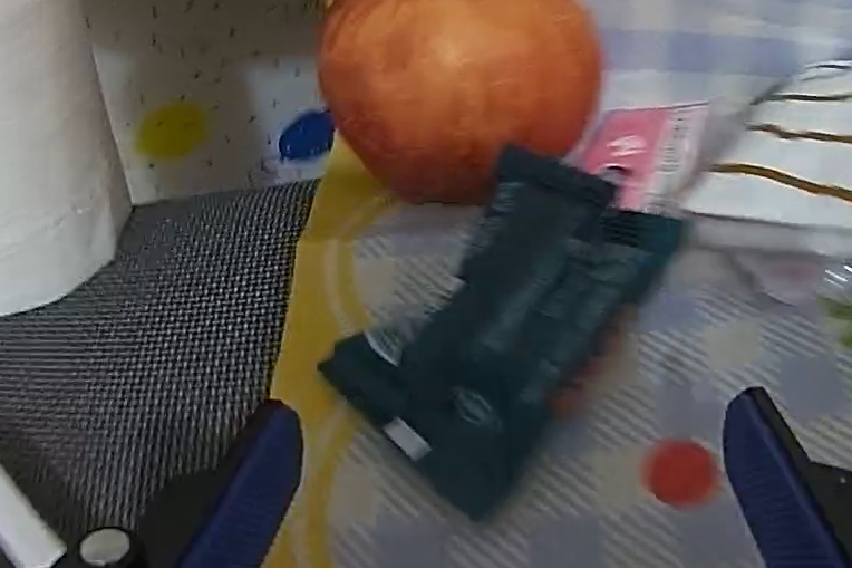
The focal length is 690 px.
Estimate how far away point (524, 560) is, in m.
0.126
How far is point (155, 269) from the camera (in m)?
0.185
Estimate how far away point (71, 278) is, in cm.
17.5
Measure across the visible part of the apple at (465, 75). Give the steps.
True size ≈ 7.5 cm
Edge pixels: (328, 108), (600, 43)
Size in pixels = √((600 − 328)² + (108 − 43)²) = 280 px
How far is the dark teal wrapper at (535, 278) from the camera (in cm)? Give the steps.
True size ≈ 7.6 cm
Edge pixels: (398, 451), (611, 184)
Size in pixels = √((611 − 398)² + (451 − 184)²) = 342 px
Depth = focal length × true size ÷ size in pixels = 690 × 7.6 ÷ 342 = 15.3 cm
